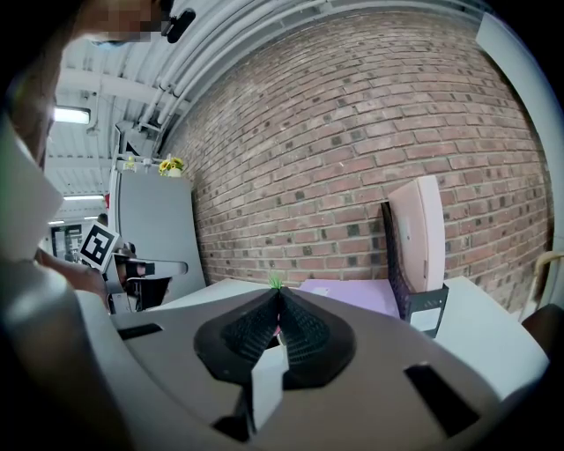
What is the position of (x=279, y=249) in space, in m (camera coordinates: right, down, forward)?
(-0.015, 0.119, 0.620)

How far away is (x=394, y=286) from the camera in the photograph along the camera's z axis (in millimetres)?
298

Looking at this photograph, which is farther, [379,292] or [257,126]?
[257,126]

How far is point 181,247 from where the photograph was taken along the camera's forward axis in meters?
0.769

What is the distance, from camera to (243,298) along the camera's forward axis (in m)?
0.088

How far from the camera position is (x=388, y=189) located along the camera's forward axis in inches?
15.29

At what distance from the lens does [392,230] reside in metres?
0.337

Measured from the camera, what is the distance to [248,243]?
0.713 m

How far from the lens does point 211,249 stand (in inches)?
35.44

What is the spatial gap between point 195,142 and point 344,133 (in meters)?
1.229

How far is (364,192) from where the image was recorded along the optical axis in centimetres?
42.9

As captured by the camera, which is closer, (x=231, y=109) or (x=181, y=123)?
(x=231, y=109)

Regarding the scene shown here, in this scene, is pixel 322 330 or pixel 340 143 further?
pixel 340 143

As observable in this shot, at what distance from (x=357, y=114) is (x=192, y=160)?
125.5 cm

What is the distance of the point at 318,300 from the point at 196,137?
146.7 centimetres

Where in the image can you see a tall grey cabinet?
(155,237)

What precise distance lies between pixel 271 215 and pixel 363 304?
19.63 inches

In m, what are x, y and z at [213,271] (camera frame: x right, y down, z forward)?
(-0.528, 0.360, 0.920)
